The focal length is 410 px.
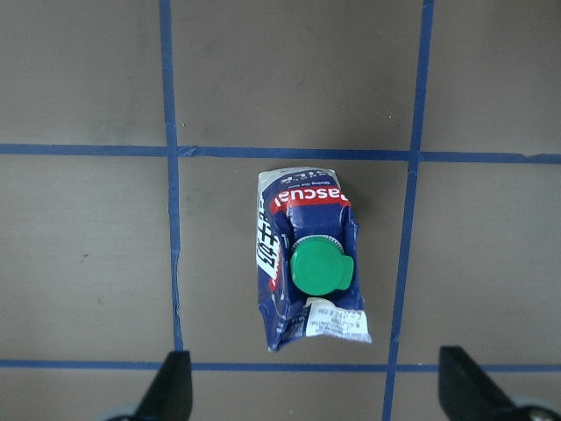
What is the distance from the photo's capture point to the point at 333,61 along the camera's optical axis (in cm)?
37.8

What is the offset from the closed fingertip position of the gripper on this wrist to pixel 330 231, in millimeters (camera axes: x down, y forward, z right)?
(-45, 72, 16)

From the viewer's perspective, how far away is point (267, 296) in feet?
0.879

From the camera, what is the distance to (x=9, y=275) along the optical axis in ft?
1.401

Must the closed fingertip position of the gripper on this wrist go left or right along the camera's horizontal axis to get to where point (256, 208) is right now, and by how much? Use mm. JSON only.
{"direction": "left", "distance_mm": 38}

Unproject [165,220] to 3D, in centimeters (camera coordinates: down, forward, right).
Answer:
(1.0, 41.4, -11.9)

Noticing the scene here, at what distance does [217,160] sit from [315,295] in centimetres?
20.6

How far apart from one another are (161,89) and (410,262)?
0.303m

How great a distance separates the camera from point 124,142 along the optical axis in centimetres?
39.4

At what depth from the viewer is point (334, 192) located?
0.795 ft

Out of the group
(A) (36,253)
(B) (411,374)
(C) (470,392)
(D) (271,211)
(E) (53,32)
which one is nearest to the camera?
(C) (470,392)

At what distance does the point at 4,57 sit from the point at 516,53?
0.474 m

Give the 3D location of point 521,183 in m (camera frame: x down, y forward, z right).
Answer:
(-0.027, 0.409, 0.240)

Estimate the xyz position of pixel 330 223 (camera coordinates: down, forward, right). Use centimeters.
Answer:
(0.7, 23.2, 2.8)

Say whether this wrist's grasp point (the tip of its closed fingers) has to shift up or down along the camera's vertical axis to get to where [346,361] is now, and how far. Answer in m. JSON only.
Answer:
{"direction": "down", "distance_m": 0.112}

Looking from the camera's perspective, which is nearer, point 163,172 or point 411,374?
point 163,172

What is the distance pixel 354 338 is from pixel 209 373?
0.290m

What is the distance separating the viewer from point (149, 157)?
39.8cm

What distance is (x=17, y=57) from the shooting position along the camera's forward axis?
373mm

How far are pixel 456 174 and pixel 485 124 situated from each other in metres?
0.055

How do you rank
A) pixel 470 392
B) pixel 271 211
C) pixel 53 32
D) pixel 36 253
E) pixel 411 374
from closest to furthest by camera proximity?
pixel 470 392
pixel 271 211
pixel 53 32
pixel 36 253
pixel 411 374

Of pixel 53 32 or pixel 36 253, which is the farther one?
pixel 36 253

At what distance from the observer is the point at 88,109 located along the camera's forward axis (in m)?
0.386

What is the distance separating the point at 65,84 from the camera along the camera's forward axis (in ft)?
1.247

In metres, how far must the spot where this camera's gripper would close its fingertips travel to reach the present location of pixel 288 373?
0.326

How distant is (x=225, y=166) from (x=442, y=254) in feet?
0.793
